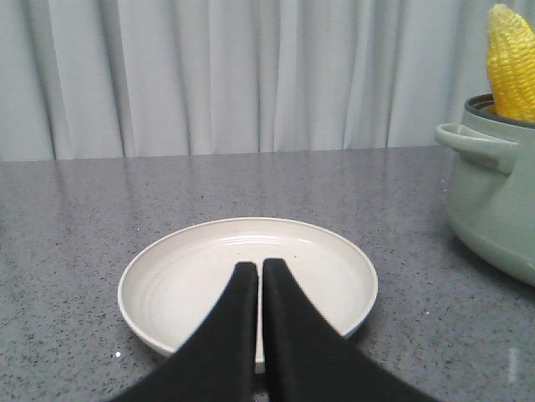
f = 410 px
> How much should the claw move across and up or down to aim at the corn? Reply in plain English.
20 cm to the right and 6 cm up should do it.
> Q: how far are the fingertips from the white plate? Reply in plain English.
That's about 24 cm.
> if the hand moves 40 cm straight ahead, does it still fall short of the corn
Answer yes or no.
No
